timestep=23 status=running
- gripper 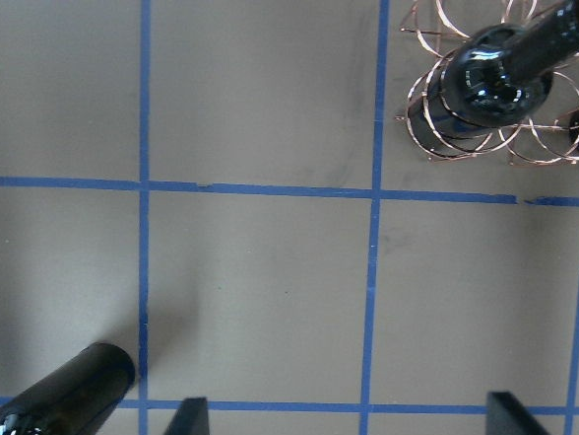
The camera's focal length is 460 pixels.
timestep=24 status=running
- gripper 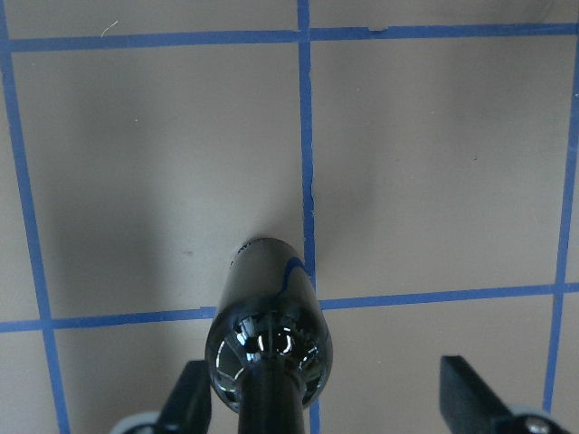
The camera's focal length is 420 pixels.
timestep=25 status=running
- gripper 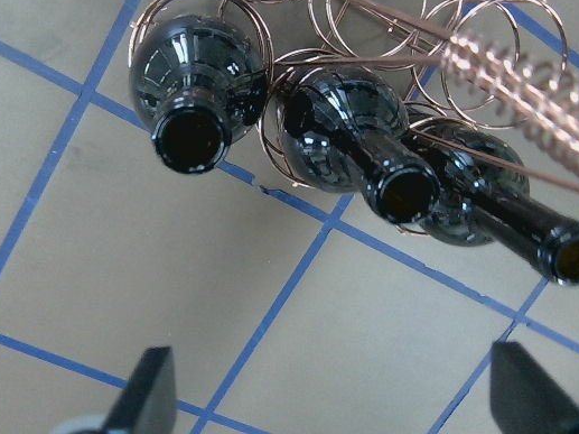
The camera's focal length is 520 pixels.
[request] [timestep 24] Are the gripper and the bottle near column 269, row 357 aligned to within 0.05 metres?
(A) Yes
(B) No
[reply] A
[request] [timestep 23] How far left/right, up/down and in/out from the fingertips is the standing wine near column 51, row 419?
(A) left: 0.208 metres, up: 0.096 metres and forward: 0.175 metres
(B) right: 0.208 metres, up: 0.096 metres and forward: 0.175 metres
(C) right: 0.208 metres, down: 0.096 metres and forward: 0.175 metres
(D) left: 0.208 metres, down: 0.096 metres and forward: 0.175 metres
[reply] D
